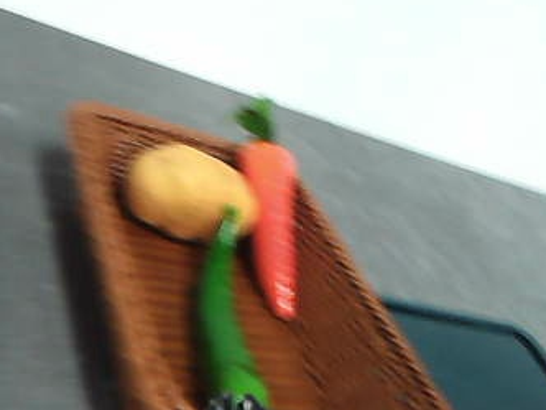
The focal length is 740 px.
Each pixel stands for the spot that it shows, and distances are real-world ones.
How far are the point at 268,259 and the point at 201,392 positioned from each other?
142 millimetres

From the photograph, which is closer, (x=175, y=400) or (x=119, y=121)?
(x=175, y=400)

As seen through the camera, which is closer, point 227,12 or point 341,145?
point 227,12

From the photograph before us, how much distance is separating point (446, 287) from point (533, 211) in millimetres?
412

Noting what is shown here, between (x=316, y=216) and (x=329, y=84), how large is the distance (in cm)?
38.5

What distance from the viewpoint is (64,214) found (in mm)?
508

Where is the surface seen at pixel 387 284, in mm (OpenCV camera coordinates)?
(101, 70, 665)

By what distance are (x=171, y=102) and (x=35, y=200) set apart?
27.8cm

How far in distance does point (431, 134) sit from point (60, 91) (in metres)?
0.525

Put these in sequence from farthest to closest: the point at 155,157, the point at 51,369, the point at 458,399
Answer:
the point at 458,399 > the point at 155,157 > the point at 51,369

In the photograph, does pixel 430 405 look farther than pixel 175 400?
Yes

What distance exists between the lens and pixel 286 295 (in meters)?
0.514

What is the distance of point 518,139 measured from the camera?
1.053 m

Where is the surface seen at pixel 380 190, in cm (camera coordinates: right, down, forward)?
(12.0, -1.6, 84.4)

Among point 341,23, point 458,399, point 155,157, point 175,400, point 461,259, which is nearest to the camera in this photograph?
point 175,400

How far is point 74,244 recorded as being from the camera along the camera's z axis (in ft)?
1.599

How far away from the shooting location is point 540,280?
2.829 feet

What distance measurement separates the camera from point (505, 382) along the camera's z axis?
61.8 cm

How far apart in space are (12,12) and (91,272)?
376 mm

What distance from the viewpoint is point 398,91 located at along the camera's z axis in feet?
3.108

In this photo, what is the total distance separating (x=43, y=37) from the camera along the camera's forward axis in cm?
73.0

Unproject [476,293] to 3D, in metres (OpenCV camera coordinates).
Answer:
(0.200, 0.088, 0.744)

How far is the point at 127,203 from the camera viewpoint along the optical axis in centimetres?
52.1
